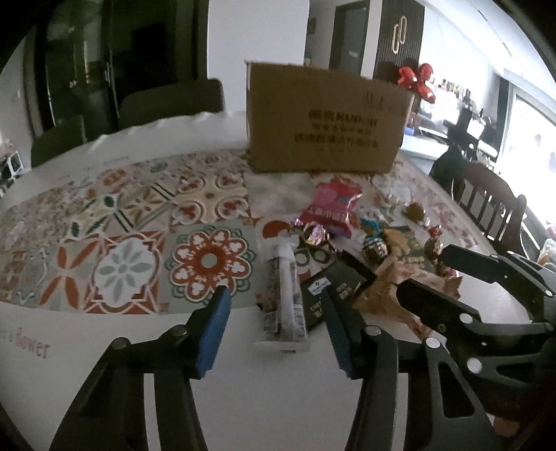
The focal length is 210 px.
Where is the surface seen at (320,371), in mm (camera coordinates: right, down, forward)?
(31, 93, 123)

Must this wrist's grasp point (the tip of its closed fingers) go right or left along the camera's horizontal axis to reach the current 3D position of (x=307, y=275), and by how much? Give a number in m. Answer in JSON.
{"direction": "right", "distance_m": 0.027}

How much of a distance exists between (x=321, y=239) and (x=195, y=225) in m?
0.128

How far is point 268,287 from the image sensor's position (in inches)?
6.49

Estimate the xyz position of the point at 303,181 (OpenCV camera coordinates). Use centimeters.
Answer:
(3.7, -7.3, 28.1)

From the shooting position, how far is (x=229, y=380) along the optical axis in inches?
4.53

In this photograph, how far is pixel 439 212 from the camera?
0.872 feet

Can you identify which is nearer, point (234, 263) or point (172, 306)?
point (172, 306)

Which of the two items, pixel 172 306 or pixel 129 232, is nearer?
pixel 172 306

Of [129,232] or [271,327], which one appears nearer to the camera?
[271,327]

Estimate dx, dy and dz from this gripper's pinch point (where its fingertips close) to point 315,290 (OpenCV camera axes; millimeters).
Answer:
(30, 7, 27)

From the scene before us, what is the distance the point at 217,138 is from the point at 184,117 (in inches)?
9.29

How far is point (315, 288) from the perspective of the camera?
0.521 feet

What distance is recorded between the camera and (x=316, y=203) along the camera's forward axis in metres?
0.229

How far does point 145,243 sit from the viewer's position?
19.0cm

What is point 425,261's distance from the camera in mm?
179

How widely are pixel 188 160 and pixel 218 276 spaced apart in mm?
230

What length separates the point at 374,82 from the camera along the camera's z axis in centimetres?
19.8

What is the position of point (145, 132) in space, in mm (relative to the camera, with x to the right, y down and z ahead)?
(-340, -269, 434)

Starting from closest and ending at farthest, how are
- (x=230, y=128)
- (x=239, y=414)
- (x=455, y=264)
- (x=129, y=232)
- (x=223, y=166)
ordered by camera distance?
(x=239, y=414) → (x=455, y=264) → (x=129, y=232) → (x=223, y=166) → (x=230, y=128)

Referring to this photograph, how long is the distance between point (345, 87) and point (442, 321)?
257 mm

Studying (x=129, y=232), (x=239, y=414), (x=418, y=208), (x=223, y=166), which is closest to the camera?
(x=239, y=414)

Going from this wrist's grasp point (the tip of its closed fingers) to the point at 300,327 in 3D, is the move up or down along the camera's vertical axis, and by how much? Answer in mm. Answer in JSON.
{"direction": "down", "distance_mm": 22}

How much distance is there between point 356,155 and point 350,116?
65 millimetres

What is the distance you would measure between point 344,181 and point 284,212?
0.386 ft

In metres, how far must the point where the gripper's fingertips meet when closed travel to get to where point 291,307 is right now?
0.015

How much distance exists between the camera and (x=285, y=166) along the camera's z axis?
0.284 meters
